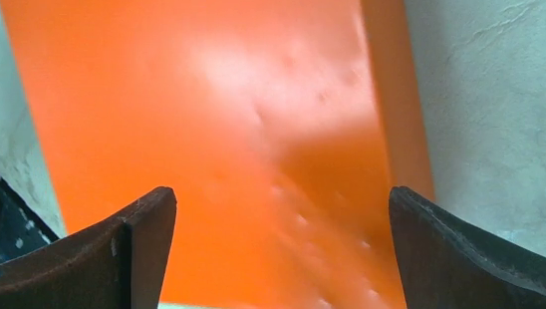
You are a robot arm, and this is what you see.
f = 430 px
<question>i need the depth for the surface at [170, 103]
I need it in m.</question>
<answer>0.182</answer>
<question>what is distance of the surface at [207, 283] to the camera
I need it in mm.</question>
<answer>197</answer>
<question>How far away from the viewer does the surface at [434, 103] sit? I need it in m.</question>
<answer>0.203</answer>
